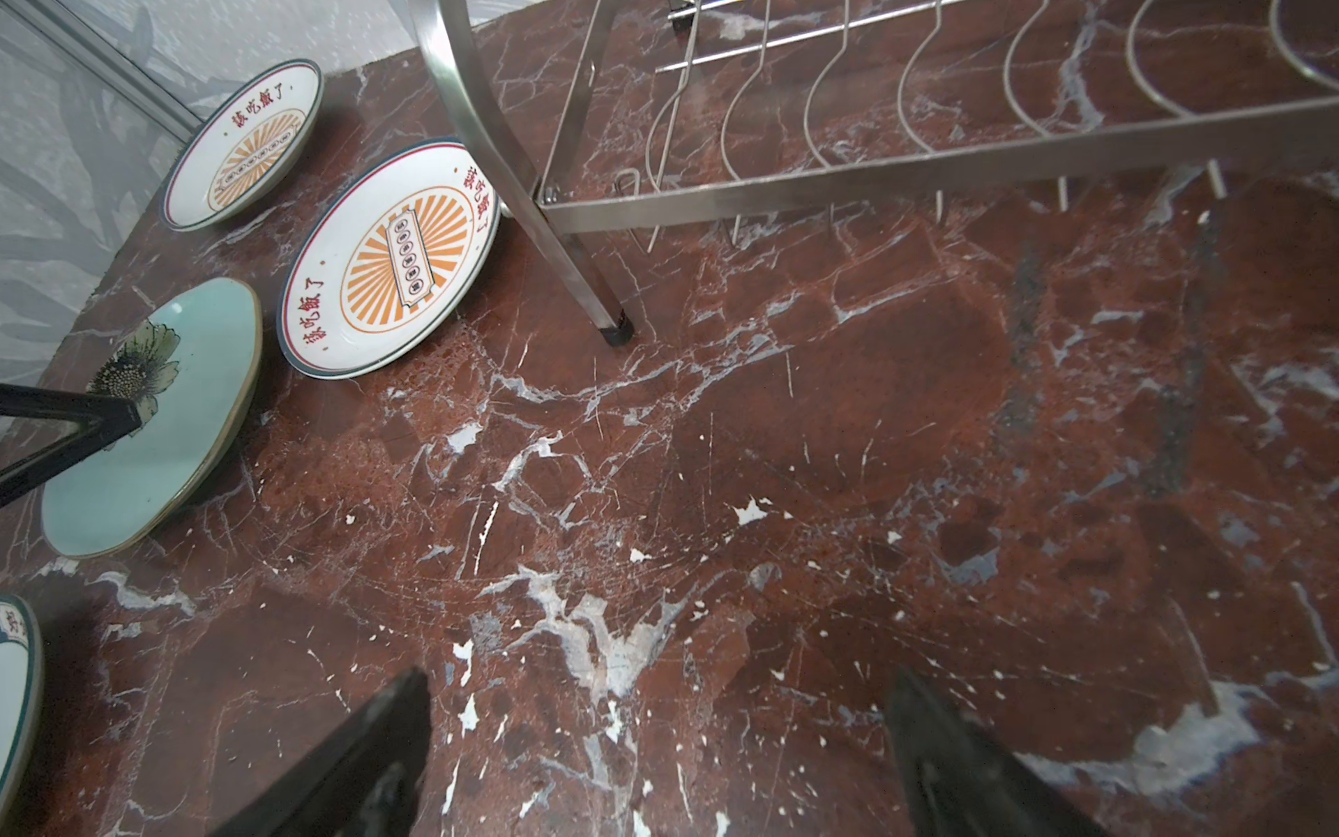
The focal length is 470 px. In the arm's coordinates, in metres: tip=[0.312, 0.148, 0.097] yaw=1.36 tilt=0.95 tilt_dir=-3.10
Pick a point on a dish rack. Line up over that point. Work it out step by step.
Dish rack: at (959, 172)
Spot straight below the gripper: (738, 677)
Gap right in the image ≈ 0.083 m
Gap up in the image ≈ 0.115 m
Image right, in the arm's axes = (cos(yaw), sin(yaw)) = (cos(1.36), sin(1.36)) = (0.209, 0.978)
Image up, in the arm's axes = (-sin(yaw), cos(yaw)) = (-0.978, 0.209)
Move = gap right × image right + gap up × image up = 0.083 × (0.209, 0.978) + 0.115 × (-0.978, 0.209) = (-0.095, 0.105) m
New position = tip + move = (0.312, 0.148) + (-0.095, 0.105) = (0.217, 0.253) m
Distance to move = √((-0.095)² + 0.105²) = 0.142 m
Lined up before the move (within 0.02 m)? 0.142 ≥ 0.02, so no
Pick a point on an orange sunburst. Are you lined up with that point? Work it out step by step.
Orange sunburst: at (369, 294)
Spot straight below the gripper: (738, 677)
Gap right in the image ≈ -0.233 m
Gap up in the image ≈ 0.213 m
Image right, in the arm's axes = (cos(yaw), sin(yaw)) = (cos(1.36), sin(1.36)) = (0.209, 0.978)
Image up, in the arm's axes = (-sin(yaw), cos(yaw)) = (-0.978, 0.209)
Move = gap right × image right + gap up × image up = -0.233 × (0.209, 0.978) + 0.213 × (-0.978, 0.209) = (-0.257, -0.183) m
New position = tip + move = (0.312, 0.148) + (-0.257, -0.183) = (0.055, -0.035) m
Distance to move = √((-0.257)² + (-0.183)²) = 0.315 m
Lined up (within 0.02 m)? 0.315 ≥ 0.02, so no
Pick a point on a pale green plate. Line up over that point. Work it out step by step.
Pale green plate: at (118, 492)
Spot straight below the gripper: (738, 677)
Gap right in the image ≈ -0.421 m
Gap up in the image ≈ 0.101 m
Image right, in the arm's axes = (cos(yaw), sin(yaw)) = (cos(1.36), sin(1.36)) = (0.209, 0.978)
Image up, in the arm's axes = (-sin(yaw), cos(yaw)) = (-0.978, 0.209)
Move = gap right × image right + gap up × image up = -0.421 × (0.209, 0.978) + 0.101 × (-0.978, 0.209) = (-0.187, -0.391) m
New position = tip + move = (0.312, 0.148) + (-0.187, -0.391) = (0.125, -0.243) m
Distance to move = √((-0.187)² + (-0.391)²) = 0.433 m
Lined up before the move (within 0.02 m)? 0.433 ≥ 0.02, so no
